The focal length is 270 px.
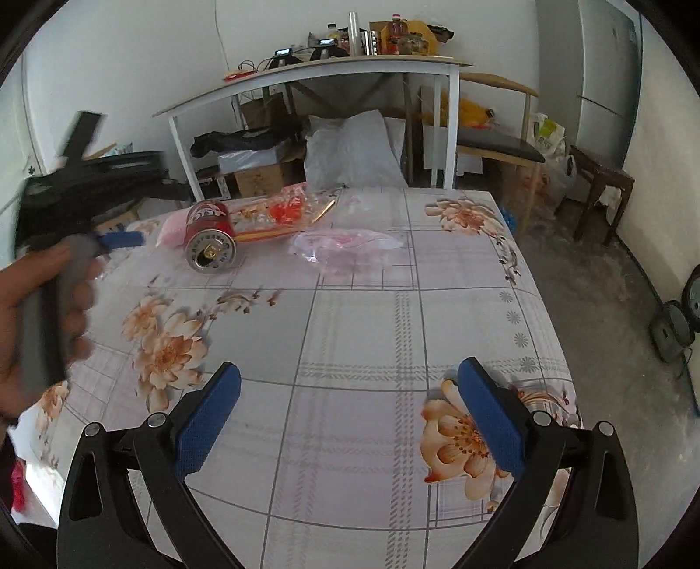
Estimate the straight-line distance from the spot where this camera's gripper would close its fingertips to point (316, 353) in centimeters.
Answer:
8.3

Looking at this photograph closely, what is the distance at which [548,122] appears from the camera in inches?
44.99

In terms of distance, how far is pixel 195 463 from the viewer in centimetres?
6.1

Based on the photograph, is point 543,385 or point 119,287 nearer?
point 543,385

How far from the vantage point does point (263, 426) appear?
0.543 ft

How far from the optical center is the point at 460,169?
4.653 feet

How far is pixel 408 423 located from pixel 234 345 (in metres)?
0.16

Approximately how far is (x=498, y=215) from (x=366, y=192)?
0.666 feet

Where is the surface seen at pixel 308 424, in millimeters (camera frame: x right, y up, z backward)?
(-26, -93, -166)

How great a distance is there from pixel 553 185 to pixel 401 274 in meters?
1.36

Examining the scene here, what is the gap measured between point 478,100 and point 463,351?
2.11 metres

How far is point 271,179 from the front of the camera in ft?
3.73

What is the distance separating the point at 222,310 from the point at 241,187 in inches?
43.41

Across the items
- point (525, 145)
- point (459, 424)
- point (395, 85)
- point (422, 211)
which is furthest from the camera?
point (395, 85)

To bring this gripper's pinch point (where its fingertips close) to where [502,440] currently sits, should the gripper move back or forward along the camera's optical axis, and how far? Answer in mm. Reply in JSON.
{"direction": "back", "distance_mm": 65}

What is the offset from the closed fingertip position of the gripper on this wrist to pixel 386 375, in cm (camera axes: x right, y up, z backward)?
(2.8, -2.7, -5.9)

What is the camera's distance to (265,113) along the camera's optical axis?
1.36 m

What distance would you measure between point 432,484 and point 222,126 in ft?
8.06

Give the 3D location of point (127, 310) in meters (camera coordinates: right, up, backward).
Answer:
(-0.281, -0.028, -0.259)

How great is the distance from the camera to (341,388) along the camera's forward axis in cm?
18.4

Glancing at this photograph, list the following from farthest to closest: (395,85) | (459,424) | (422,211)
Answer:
(395,85) → (422,211) → (459,424)

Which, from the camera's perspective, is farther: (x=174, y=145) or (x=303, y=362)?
(x=174, y=145)

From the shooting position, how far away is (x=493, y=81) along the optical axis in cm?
79.6

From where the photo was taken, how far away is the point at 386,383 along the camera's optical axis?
0.602ft

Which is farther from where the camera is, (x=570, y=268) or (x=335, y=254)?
(x=570, y=268)

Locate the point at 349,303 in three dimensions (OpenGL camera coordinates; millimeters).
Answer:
(2, -13, -242)

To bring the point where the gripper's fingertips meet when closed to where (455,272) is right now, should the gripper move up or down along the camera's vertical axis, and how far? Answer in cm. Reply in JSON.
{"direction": "up", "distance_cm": 5.2}
